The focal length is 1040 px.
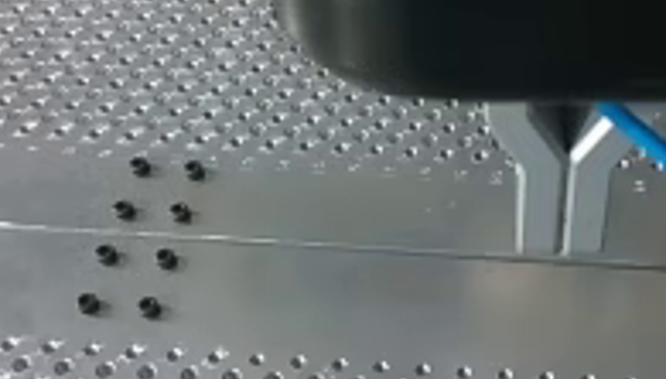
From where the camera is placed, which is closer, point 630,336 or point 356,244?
point 630,336

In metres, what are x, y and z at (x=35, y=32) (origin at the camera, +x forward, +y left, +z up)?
(0.679, 0.182, 0.098)

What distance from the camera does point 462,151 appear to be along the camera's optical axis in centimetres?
58.6

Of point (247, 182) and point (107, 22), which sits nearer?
point (247, 182)

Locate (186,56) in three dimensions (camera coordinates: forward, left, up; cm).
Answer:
(65.5, 8.9, 8.2)

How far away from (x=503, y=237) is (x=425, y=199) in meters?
0.049

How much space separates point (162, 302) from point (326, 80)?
174mm

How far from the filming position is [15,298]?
1.801ft

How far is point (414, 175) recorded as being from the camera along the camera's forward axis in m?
0.578

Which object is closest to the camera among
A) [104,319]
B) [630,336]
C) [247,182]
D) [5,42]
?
[630,336]

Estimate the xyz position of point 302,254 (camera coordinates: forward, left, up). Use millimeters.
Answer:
(550, 16, -34)

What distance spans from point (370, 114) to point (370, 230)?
86 mm

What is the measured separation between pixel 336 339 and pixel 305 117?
0.502 ft

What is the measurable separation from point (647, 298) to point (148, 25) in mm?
356

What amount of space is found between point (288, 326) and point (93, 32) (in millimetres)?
258

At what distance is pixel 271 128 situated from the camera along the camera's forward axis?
2.002 feet

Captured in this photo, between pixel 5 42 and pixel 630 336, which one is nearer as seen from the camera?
pixel 630 336

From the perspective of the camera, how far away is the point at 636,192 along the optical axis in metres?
0.555

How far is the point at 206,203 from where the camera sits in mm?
578

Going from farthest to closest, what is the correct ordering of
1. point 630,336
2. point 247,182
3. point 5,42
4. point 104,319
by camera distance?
point 5,42 → point 247,182 → point 104,319 → point 630,336

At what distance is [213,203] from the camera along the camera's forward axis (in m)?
0.578

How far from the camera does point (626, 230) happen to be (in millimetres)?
540

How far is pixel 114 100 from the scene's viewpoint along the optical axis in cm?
63.5
